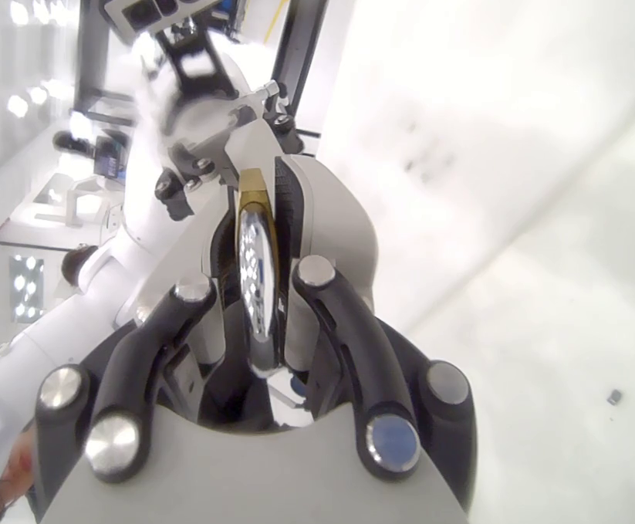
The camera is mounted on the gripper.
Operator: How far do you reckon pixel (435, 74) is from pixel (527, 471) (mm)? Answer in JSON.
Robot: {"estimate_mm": 278}
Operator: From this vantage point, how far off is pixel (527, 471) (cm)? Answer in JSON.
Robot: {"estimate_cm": 23.4}
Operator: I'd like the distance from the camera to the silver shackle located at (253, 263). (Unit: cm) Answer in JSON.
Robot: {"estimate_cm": 9.7}
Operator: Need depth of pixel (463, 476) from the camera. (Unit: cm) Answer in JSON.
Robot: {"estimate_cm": 7.1}
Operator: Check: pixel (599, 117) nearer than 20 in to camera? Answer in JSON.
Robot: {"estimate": true}
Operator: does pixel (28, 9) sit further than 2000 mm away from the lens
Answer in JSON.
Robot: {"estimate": true}
